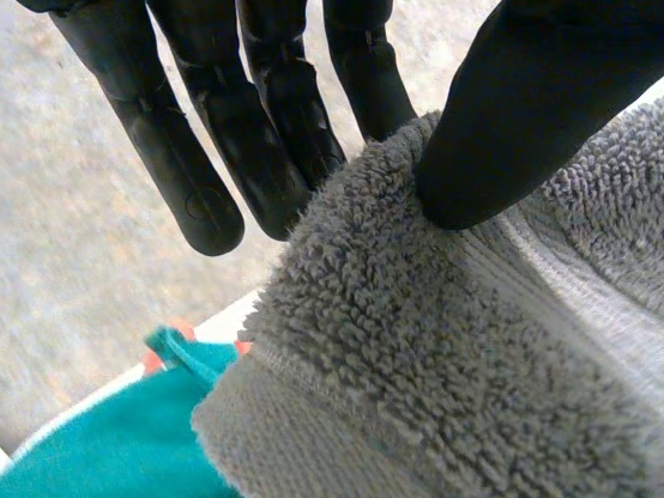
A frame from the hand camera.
The teal garment seen at (98, 454) is at a depth of 30.8 centimeters.
Comparing the point at (146, 420) and the point at (80, 236), the more distant object is the point at (80, 236).
Looking at the point at (151, 323) and the point at (90, 490), the one further back is the point at (151, 323).
